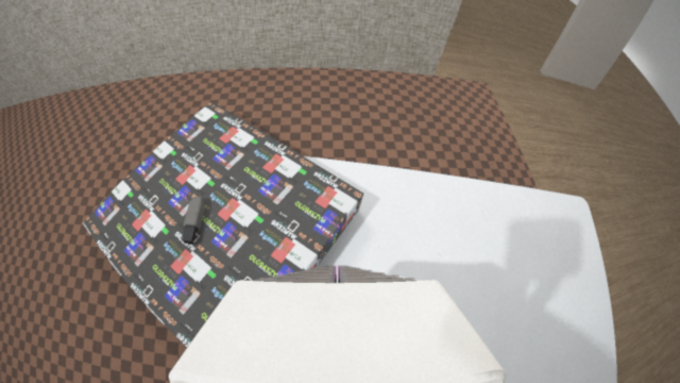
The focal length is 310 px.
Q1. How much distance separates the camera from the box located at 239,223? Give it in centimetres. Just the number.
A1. 21.6

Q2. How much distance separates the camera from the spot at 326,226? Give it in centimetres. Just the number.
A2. 22.2

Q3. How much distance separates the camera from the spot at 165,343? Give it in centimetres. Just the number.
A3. 19.0

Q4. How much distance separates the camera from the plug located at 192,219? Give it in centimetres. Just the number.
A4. 20.2

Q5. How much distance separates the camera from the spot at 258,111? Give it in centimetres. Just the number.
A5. 31.8

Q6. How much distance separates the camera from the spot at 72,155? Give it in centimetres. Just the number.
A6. 26.6

